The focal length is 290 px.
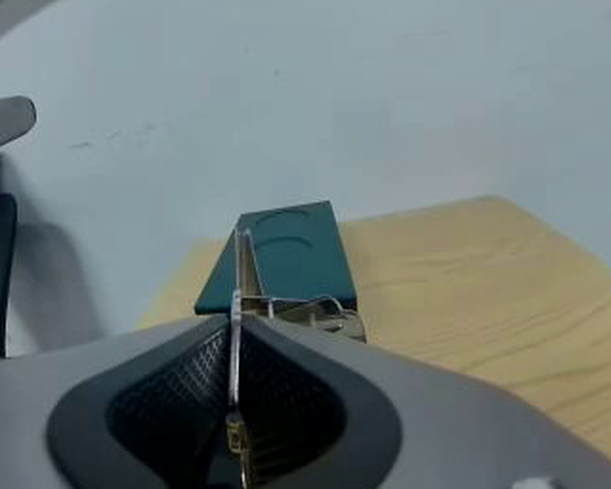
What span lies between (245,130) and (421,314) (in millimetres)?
373

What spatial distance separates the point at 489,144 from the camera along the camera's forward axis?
46.2 cm

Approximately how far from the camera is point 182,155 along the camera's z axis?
0.469m

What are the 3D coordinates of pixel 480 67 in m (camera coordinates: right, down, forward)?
(0.310, -0.276, 0.409)

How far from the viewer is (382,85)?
0.423 meters

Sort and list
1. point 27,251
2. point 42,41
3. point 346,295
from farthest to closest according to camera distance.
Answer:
point 27,251 → point 42,41 → point 346,295

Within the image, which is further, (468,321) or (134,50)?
(134,50)

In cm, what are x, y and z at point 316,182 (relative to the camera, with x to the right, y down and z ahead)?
(2.0, -10.5, 49.0)

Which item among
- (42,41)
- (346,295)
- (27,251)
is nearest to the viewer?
(346,295)

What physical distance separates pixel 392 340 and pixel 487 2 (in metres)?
0.543

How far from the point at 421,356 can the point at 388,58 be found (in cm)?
41.8

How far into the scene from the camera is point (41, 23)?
33.2cm

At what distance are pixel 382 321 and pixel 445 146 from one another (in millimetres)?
331

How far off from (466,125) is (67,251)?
895 millimetres

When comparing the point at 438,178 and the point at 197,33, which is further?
the point at 438,178

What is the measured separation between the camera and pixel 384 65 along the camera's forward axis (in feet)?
1.346

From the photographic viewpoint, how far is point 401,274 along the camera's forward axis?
360mm

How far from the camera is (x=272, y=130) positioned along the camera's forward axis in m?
0.453

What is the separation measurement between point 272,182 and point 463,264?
31.6 centimetres

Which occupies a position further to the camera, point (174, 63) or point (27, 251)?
point (27, 251)

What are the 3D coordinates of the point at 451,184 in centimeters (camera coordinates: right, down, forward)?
(25.9, -9.6, 49.2)

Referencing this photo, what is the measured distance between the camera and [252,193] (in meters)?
0.499

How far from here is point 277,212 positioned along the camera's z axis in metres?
0.424
